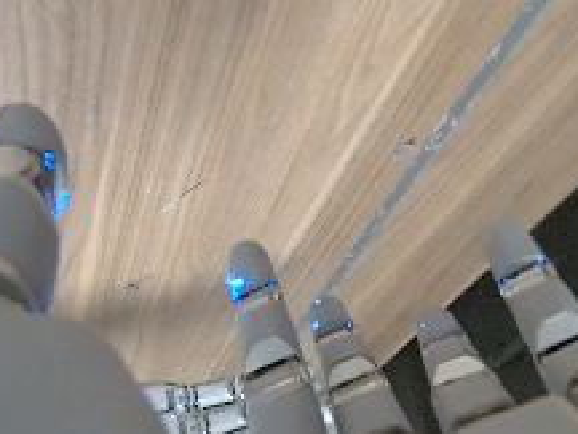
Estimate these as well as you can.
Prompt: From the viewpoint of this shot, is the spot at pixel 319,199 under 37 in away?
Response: yes

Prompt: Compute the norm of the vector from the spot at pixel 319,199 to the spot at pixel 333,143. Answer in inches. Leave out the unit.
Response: 2.4

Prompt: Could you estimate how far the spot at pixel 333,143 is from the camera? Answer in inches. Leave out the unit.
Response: 17.2

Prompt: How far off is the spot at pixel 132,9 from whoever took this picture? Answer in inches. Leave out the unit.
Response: 11.8

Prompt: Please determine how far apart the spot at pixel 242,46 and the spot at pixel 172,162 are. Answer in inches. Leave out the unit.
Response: 3.5

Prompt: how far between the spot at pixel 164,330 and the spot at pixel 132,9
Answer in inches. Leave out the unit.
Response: 13.3

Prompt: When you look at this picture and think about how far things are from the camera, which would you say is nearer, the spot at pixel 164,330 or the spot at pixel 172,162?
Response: spot at pixel 172,162

